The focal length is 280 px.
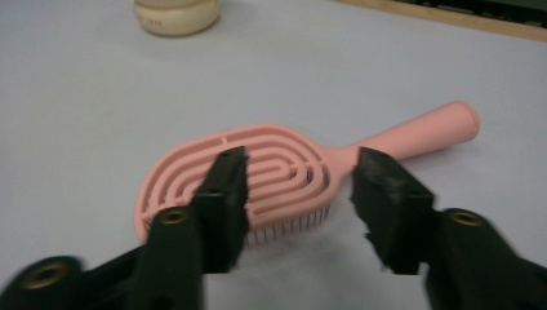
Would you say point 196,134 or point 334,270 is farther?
point 196,134

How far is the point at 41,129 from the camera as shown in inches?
9.16

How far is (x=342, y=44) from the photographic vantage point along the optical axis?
0.317 m

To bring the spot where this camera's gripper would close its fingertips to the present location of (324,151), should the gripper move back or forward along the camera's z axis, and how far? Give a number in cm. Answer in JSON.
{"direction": "forward", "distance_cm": 6.6}

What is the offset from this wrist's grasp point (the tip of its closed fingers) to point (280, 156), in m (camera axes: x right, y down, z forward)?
(-0.004, -0.005, 0.062)

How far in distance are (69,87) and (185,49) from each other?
121 mm

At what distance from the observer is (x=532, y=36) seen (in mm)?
358

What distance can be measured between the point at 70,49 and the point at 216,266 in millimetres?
357

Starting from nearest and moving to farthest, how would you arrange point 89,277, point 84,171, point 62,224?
point 89,277, point 62,224, point 84,171

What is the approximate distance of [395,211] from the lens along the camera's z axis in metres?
0.072

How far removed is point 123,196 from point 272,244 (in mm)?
107

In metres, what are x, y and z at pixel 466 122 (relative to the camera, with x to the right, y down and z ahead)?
(0.128, -0.021, 0.184)

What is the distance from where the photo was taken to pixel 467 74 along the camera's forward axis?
275 millimetres

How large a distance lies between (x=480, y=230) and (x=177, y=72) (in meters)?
0.283

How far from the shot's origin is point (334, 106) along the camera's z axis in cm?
24.7

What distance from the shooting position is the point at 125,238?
170mm

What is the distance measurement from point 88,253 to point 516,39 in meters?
0.454

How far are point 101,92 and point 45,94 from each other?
52mm

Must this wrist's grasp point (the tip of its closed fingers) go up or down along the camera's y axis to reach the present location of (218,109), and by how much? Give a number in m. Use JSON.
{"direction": "up", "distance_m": 0.046}

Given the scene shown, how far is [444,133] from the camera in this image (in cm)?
18.6

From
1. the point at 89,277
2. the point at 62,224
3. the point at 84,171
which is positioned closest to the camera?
the point at 89,277

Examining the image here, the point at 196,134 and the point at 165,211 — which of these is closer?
the point at 165,211

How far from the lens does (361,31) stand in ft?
1.103

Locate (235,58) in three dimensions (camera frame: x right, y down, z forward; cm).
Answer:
(-4.0, -10.2, 30.0)

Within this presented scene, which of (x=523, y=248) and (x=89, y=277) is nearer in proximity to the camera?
(x=89, y=277)

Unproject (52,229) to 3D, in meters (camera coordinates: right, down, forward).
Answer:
(-0.139, 0.047, 0.174)

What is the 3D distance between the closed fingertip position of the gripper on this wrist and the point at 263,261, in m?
0.074
